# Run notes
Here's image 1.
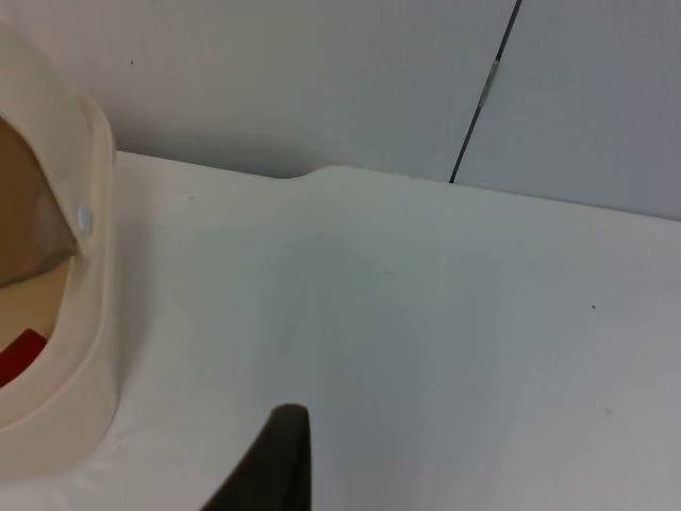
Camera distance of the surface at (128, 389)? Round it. About 49 centimetres.
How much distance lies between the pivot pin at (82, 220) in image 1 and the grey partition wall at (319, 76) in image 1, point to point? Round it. About 25 centimetres.
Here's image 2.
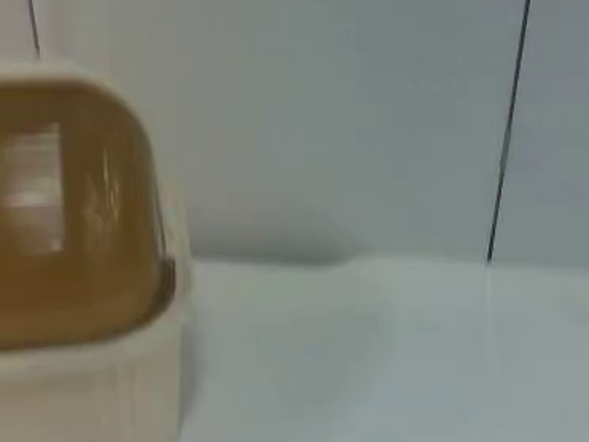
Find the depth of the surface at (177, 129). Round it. About 86 centimetres.
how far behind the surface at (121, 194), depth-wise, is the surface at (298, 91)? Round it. About 22 centimetres.
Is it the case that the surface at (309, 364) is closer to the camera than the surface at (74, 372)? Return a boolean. False
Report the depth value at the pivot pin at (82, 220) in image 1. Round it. About 38 centimetres.
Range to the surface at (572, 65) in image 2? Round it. About 79 centimetres.
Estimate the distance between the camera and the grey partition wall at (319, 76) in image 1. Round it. About 54 centimetres.
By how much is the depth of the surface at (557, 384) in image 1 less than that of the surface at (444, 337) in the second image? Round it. 28 centimetres.
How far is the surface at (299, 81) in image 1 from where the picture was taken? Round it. About 55 centimetres.
